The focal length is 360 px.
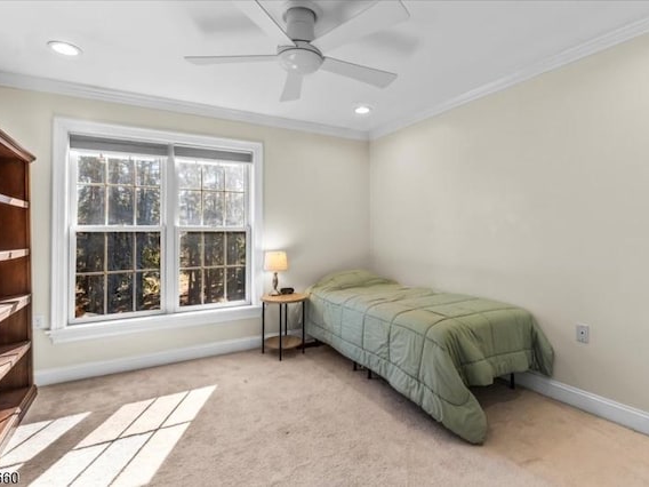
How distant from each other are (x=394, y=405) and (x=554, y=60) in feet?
8.97

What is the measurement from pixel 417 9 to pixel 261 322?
3.09 metres

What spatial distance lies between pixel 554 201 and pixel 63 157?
3.91m

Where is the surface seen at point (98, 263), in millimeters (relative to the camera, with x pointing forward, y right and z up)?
(3202, -2032, -180)

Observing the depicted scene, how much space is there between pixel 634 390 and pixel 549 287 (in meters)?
0.77

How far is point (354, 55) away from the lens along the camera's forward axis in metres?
2.56

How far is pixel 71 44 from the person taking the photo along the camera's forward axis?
2363 mm

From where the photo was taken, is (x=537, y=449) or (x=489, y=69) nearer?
(x=537, y=449)

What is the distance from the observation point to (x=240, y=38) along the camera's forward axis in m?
2.31

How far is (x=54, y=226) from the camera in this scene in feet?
9.64

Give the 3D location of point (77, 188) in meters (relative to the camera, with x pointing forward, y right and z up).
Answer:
(3.11, -2.17, 0.48)

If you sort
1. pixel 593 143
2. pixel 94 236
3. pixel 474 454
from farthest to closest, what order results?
pixel 94 236
pixel 593 143
pixel 474 454

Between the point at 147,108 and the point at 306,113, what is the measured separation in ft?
5.02

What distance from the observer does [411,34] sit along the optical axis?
2301 millimetres

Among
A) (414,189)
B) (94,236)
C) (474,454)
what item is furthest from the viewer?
(414,189)

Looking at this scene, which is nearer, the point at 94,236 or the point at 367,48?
the point at 367,48

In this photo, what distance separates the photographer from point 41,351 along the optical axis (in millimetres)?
2915

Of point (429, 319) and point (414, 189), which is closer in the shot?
point (429, 319)

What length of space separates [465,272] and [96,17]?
333 cm

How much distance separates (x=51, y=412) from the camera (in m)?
2.45

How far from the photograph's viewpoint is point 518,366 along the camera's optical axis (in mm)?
2544

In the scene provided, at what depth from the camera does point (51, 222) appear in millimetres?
2935

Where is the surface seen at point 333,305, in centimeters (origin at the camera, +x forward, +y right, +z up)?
(339, 8, -59)
